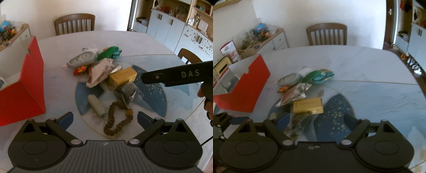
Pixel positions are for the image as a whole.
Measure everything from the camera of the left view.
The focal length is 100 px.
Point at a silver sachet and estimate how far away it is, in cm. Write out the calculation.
Position in the image: (99, 72)
Opposite edges: (88, 80), (112, 62)
Span in the image = sqrt((112 - 88)^2 + (80 - 62)^2) = 30 px
Physical span ≈ 7.2 cm
Depth = focal length * physical span / span in the image = 100 * 7.2 / 30 = 24.0 cm
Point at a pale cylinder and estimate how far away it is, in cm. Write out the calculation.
Position in the image: (96, 106)
Opposite edges: (88, 95), (104, 115)
Span in the image = sqrt((104 - 88)^2 + (115 - 95)^2) = 26 px
Physical span ≈ 5.1 cm
Depth = focal length * physical span / span in the image = 100 * 5.1 / 26 = 19.6 cm
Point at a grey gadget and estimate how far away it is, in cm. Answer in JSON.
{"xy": [81, 59], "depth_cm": 26.1}
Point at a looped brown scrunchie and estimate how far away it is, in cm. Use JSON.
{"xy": [117, 119], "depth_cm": 19.5}
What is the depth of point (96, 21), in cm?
101.2
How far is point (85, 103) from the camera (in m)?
0.214
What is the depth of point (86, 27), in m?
0.961
